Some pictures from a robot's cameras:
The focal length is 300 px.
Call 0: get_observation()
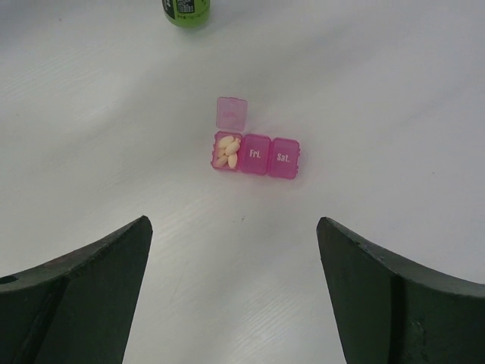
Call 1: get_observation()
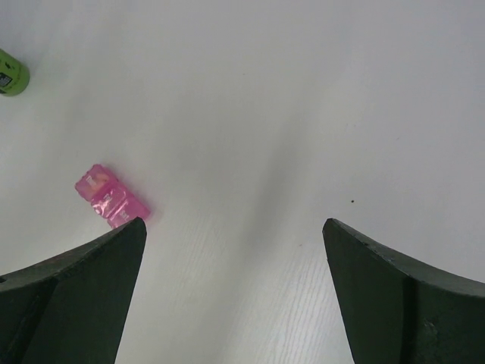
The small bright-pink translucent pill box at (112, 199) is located 231 millimetres from the end effector's fingertips.
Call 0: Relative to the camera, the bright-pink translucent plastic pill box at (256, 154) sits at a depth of 294 millimetres.
